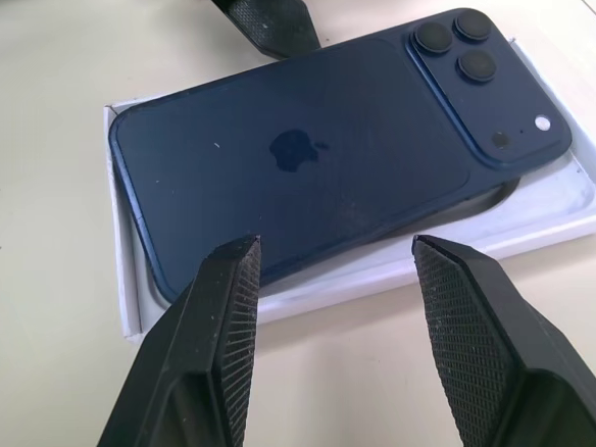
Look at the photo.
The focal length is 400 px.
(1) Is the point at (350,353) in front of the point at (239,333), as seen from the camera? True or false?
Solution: False.
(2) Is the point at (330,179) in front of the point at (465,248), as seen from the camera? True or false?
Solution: False.
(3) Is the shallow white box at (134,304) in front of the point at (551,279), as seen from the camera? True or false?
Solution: True.
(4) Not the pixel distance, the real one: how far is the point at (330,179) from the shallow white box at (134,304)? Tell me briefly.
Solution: About 8.2 centimeters.
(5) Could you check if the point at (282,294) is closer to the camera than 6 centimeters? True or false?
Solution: False.
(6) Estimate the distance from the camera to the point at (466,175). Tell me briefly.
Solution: 14.9 centimeters.
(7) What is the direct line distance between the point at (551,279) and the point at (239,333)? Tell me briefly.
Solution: Just about 15.0 centimeters.
